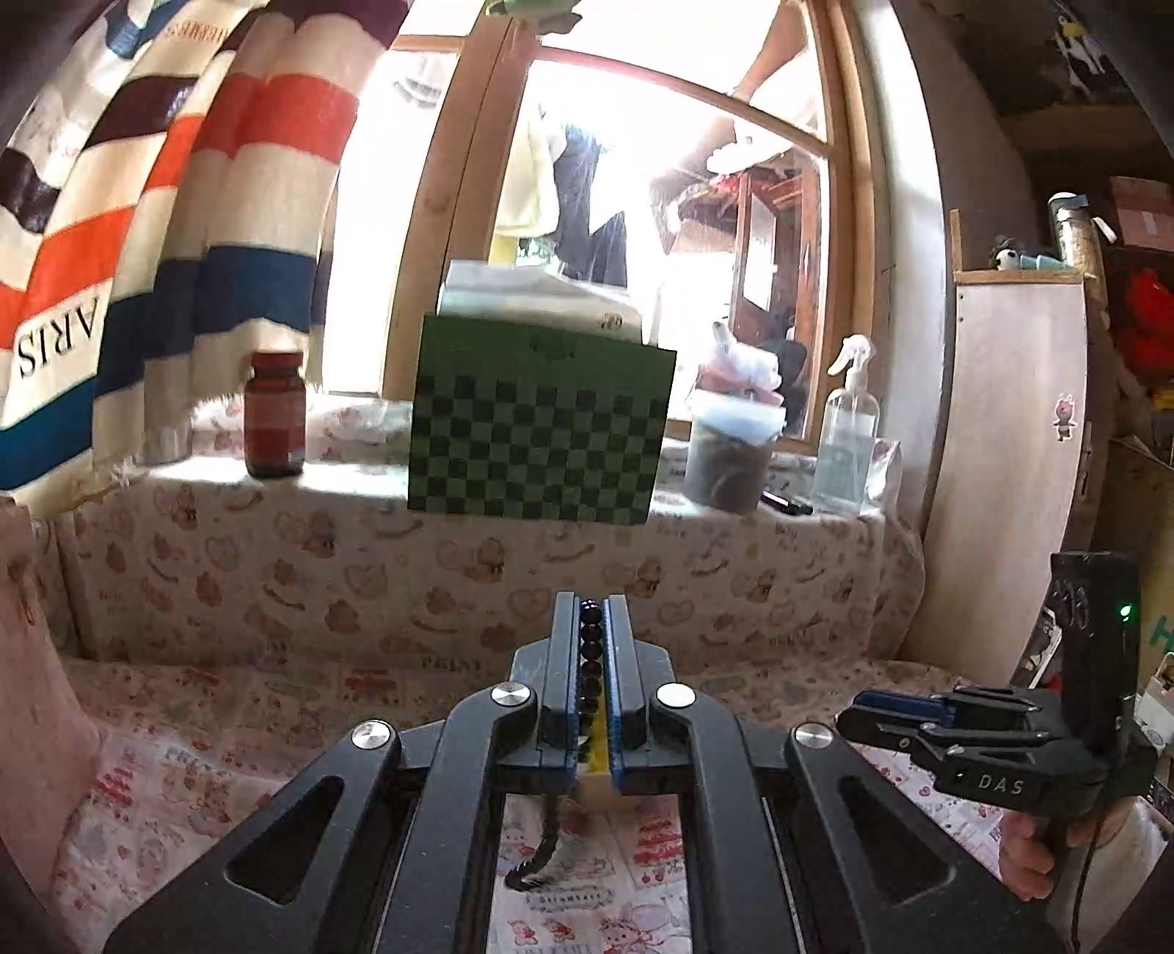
Of the brown pill bottle and the green checkered box located at (532, 422), which object has the smaller physical size? -> The brown pill bottle
From the camera's view, does the green checkered box located at (532, 422) sit to the right or to the left of the brown pill bottle? -> Right
